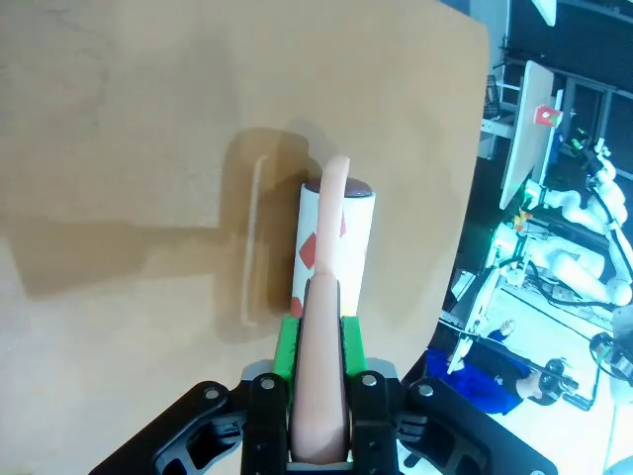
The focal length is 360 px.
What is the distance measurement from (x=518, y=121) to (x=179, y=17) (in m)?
1.286

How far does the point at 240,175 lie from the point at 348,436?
12.7cm

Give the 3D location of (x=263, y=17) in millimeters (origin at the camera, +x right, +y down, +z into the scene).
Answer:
(-25, -106, 145)

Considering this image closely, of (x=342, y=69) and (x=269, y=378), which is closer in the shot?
(x=269, y=378)

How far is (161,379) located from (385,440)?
0.139 metres

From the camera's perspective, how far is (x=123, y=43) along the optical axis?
104 mm

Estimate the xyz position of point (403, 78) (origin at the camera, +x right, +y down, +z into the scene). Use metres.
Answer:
(0.068, -0.129, 0.256)

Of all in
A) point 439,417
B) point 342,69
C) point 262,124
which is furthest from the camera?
point 342,69

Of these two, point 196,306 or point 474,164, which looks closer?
point 196,306

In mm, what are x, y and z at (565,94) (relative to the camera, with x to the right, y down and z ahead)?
(2626, -1561, 2896)

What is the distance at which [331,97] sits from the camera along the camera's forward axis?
20.3cm

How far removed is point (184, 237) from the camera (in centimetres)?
15.9

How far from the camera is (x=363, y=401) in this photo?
9.8 centimetres

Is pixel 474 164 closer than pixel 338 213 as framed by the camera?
No

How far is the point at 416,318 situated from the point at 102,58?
20.31 inches

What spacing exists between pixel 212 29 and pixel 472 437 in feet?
0.571

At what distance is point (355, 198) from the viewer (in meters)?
0.178

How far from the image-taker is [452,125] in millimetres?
368

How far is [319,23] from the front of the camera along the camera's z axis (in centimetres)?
17.3

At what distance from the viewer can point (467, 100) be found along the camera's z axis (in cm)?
38.7

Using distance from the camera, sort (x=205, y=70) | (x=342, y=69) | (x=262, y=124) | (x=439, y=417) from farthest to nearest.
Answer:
1. (x=342, y=69)
2. (x=262, y=124)
3. (x=205, y=70)
4. (x=439, y=417)

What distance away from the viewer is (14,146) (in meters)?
0.087

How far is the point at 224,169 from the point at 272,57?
0.060 metres
